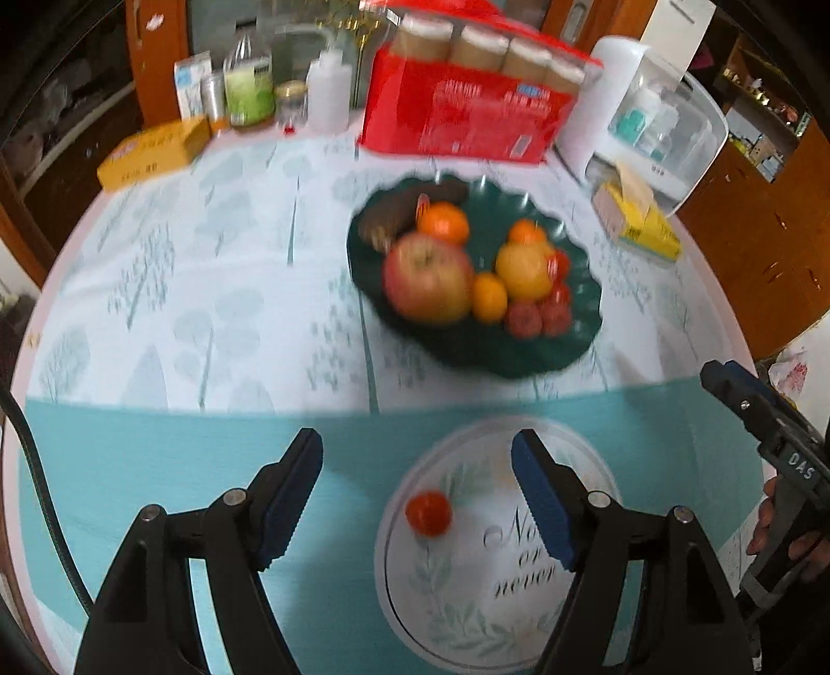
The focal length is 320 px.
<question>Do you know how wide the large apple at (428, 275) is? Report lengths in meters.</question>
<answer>0.061 m</answer>
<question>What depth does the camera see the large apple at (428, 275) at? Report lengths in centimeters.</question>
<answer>20.0 cm</answer>
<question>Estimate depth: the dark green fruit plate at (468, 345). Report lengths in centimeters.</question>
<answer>24.2 cm</answer>
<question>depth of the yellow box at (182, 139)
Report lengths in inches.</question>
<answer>10.8 in</answer>
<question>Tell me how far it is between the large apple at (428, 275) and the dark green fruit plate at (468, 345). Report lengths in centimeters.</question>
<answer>6.9 cm</answer>
